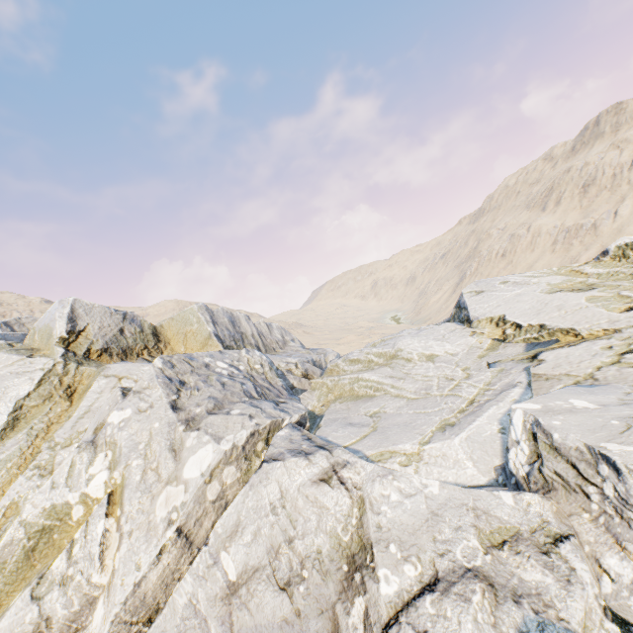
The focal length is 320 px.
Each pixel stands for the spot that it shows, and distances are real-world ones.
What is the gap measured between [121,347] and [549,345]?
18734mm

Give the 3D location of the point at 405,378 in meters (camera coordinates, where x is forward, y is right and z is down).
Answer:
(11.62, 3.25, 2.27)

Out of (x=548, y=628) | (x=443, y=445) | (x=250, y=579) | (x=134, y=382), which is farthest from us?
(x=134, y=382)

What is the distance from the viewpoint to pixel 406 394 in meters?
10.7

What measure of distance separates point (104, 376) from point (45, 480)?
398cm

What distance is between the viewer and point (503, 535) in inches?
171

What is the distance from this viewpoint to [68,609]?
5.75m

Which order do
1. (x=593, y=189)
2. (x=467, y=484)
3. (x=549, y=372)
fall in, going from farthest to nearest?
(x=593, y=189) > (x=549, y=372) > (x=467, y=484)

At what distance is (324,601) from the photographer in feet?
15.0

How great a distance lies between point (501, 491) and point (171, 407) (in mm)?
7492

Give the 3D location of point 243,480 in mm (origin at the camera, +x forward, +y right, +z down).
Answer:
(7676, -1763, 3970)

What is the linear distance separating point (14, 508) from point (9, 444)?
2532mm

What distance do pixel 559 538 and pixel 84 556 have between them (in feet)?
26.3

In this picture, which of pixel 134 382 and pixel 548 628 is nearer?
pixel 548 628

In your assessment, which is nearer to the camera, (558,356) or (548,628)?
(548,628)

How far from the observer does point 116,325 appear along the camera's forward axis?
17.1 meters

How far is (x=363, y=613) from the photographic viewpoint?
13.7 feet

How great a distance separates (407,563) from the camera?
4.27m

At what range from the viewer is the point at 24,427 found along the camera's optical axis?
1255cm

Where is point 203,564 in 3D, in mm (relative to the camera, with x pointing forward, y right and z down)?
(5383, -1926, 4214)

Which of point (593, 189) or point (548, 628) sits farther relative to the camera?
point (593, 189)

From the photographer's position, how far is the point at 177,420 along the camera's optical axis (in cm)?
789

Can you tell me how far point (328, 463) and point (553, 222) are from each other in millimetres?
76635
